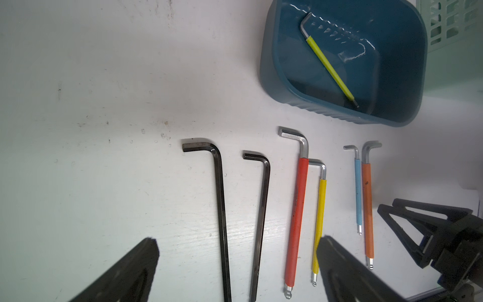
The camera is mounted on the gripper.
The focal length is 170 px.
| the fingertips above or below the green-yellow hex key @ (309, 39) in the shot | below |
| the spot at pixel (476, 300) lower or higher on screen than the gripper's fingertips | lower |
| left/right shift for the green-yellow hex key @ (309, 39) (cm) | right 10.7 |
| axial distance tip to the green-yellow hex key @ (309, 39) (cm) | 23.5 |
